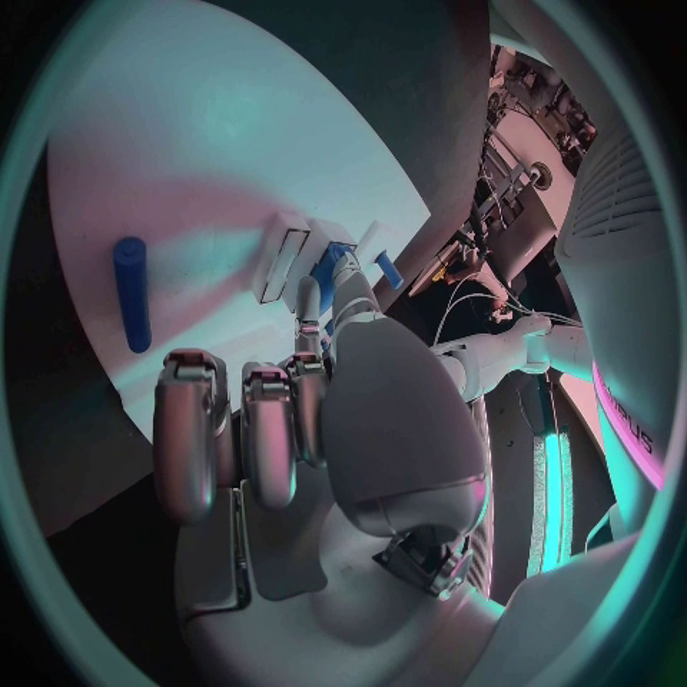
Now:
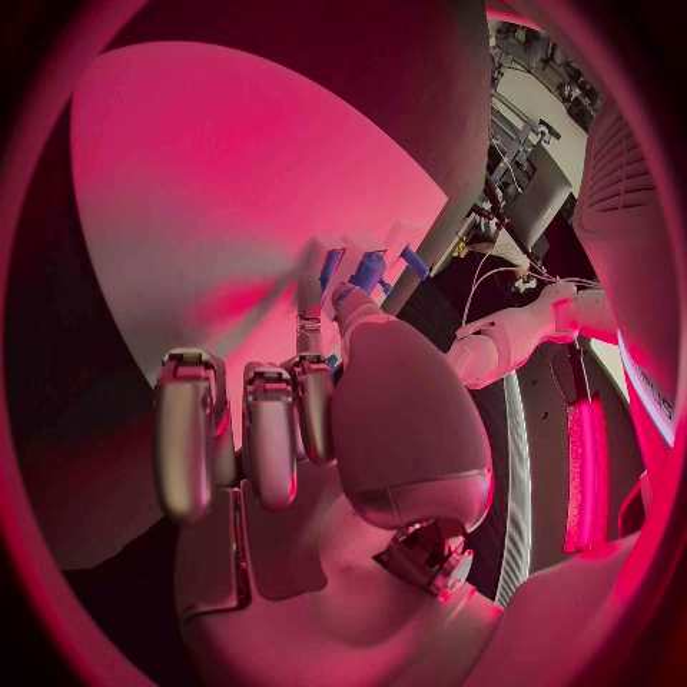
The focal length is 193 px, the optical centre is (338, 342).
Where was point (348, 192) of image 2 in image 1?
[320, 174]
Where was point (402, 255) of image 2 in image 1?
[378, 260]
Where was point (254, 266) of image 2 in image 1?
[209, 232]
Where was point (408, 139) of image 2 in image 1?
[393, 136]
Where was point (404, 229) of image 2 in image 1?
[380, 230]
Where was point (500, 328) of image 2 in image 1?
[471, 352]
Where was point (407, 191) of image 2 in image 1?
[387, 192]
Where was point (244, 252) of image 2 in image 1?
[199, 213]
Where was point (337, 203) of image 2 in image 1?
[306, 184]
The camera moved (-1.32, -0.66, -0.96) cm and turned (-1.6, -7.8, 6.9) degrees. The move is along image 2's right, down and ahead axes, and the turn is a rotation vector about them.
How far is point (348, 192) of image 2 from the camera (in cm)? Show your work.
Match in image 1: (320, 174)
Lens distortion: too large to triangulate
Depth by eye ≈ 10.6 cm
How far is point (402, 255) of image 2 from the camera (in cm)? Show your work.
Match in image 1: (378, 260)
Lens distortion: too large to triangulate
Depth by eye ≈ 23.8 cm
